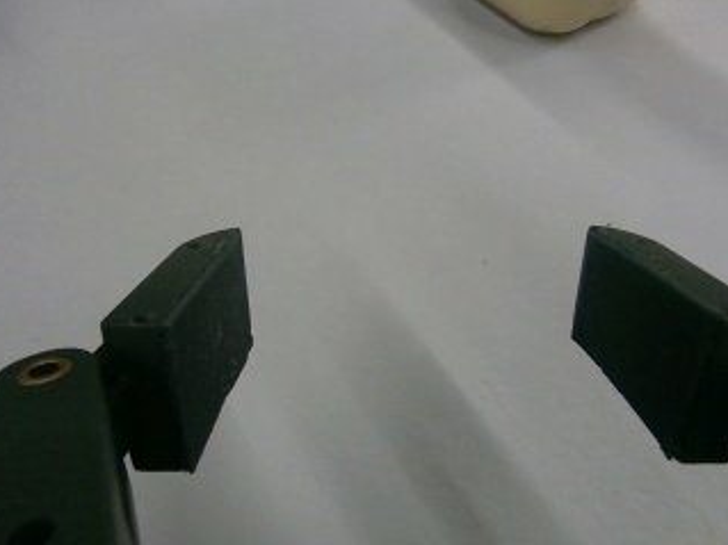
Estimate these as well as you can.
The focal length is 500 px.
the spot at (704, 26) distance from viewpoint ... 10in
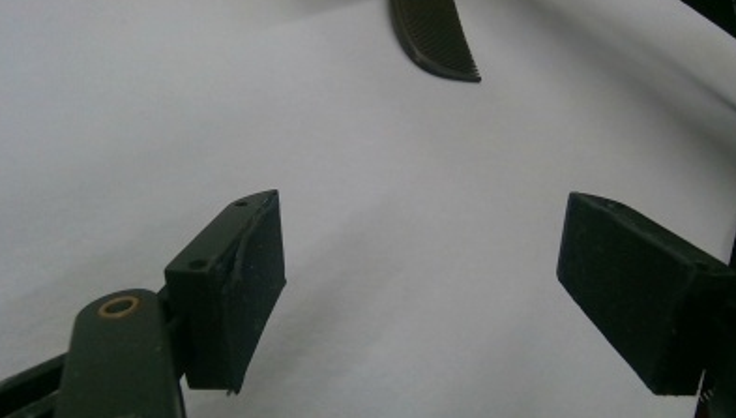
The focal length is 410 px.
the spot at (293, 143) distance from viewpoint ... 7in
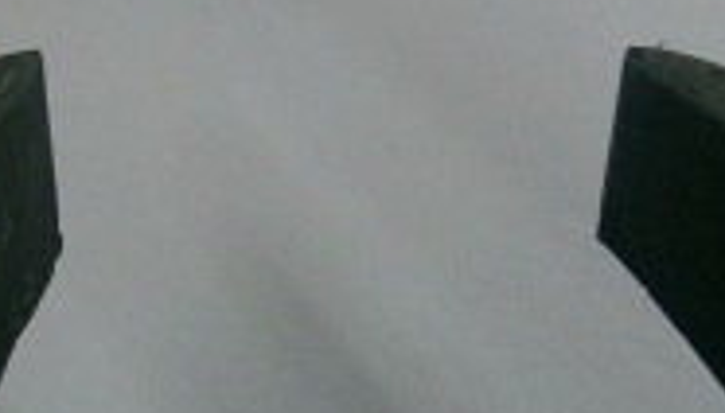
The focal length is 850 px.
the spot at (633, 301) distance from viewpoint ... 7in
